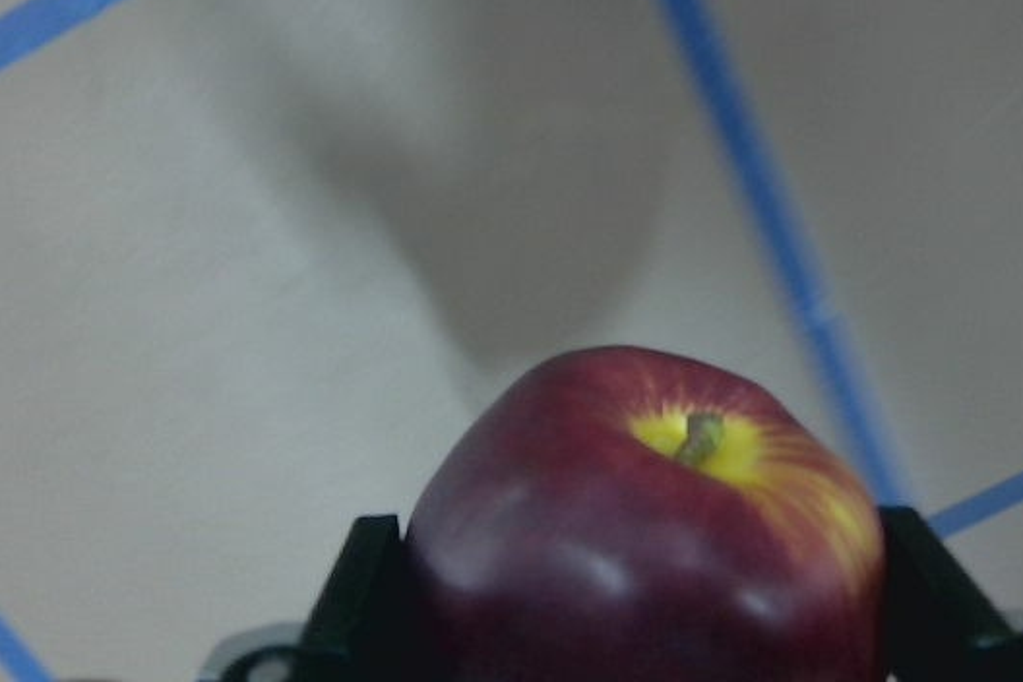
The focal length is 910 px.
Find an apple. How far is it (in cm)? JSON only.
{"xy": [640, 522], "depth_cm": 13.0}
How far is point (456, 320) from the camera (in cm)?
24.3
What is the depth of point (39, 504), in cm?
24.7
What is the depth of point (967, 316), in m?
0.254
